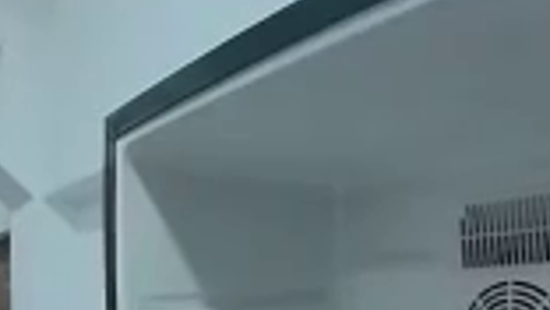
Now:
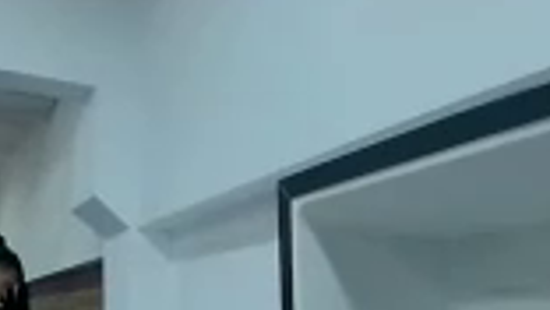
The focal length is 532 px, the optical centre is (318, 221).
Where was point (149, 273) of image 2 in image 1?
[55, 245]
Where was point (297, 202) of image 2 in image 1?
[124, 141]
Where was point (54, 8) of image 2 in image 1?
out of view
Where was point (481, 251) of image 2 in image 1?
[366, 210]
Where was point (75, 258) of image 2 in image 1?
out of view
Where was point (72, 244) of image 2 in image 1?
out of view
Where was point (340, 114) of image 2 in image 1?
hidden
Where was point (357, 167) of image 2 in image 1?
[183, 90]
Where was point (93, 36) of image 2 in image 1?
out of view
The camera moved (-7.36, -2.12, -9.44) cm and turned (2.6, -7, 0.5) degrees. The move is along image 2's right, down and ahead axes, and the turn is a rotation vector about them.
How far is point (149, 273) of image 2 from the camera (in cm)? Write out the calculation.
Match in image 1: (55, 245)
Lens distortion: too large to triangulate
Estimated depth ≈ 222.0 cm
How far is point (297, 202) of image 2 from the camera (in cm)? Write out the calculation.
Match in image 1: (124, 141)
Lens distortion: too large to triangulate
Estimated depth ≈ 47.3 cm
